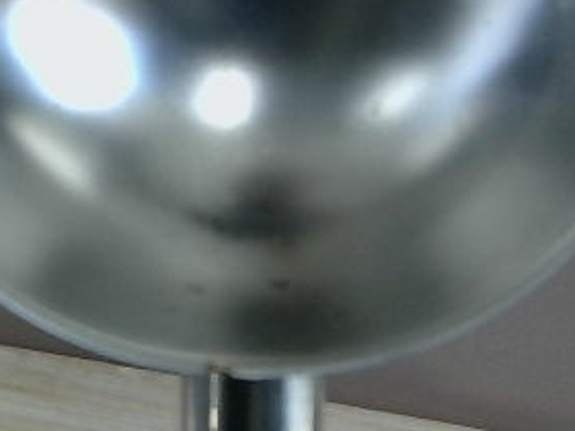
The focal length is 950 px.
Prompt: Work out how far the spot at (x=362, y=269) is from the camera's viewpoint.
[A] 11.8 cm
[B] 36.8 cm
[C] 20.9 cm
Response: A

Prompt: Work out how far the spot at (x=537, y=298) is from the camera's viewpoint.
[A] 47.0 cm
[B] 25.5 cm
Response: B

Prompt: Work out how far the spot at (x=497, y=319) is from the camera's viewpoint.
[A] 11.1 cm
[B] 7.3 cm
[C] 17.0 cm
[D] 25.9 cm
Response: D

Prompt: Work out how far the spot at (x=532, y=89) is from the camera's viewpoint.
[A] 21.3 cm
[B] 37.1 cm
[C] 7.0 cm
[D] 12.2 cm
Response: D

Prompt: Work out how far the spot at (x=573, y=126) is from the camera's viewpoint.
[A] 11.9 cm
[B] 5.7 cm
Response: A

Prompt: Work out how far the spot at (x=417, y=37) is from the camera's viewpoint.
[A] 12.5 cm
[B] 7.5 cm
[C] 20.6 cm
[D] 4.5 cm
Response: A

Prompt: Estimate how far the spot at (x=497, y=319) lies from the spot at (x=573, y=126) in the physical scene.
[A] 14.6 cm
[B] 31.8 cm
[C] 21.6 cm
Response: A

